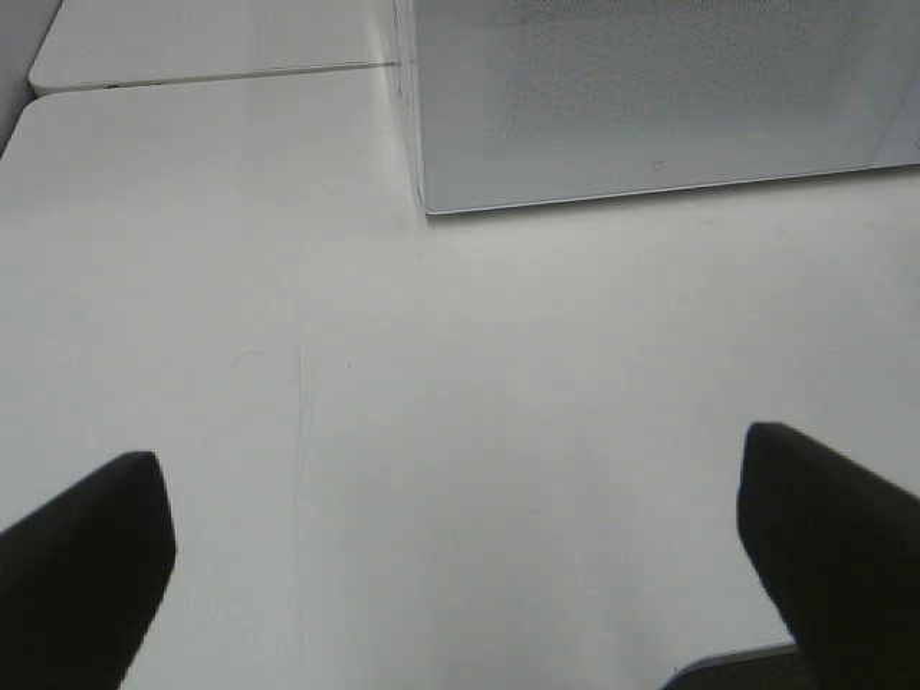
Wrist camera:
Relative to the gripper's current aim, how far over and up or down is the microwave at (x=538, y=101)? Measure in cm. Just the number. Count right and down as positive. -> 5.7, -3.8
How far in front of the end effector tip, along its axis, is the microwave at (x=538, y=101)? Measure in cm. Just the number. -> 37.3
